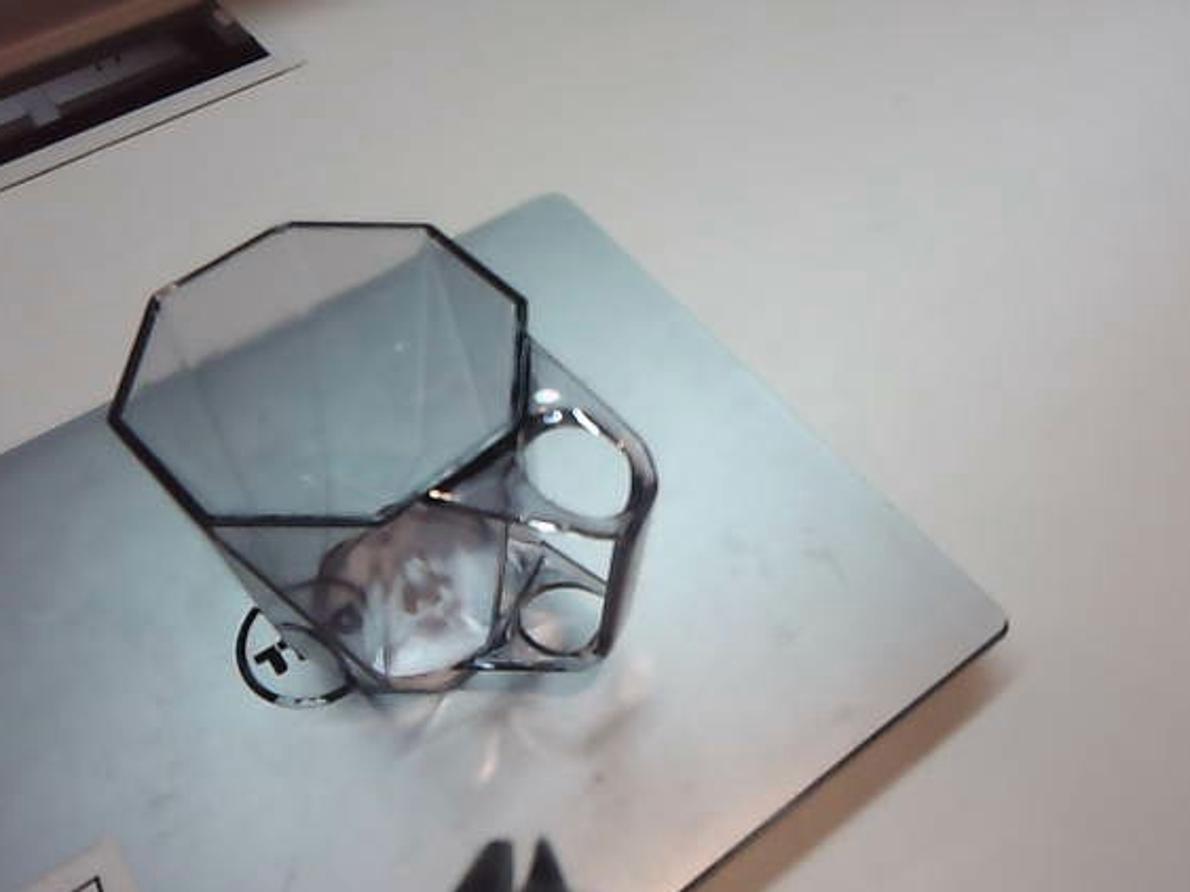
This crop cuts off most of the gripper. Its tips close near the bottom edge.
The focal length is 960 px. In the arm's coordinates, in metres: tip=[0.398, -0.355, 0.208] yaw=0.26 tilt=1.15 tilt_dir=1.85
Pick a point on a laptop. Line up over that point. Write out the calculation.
Laptop: at (764, 599)
Going straight down, the gripper lands: below the picture
Gap right in the picture: about 0.047 m
Gap up in the picture: about 0.114 m
Picture right, in the arm's axes = (cos(yaw), sin(yaw)) = (cos(0.26), sin(0.26)) = (0.966, 0.257)
Picture up, in the arm's axes = (-sin(yaw), cos(yaw)) = (-0.257, 0.966)
Move = gap right * picture right + gap up * picture up = 0.047 * (0.966, 0.257) + 0.114 * (-0.257, 0.966) = (0.016, 0.122) m
New position = tip + move = (0.398, -0.355) + (0.016, 0.122) = (0.414, -0.233) m
Length of the move = sqrt(0.016^2 + 0.122^2) = 0.123 m
Lined up before the move (within 0.02 m)? 0.123 >= 0.02, so no
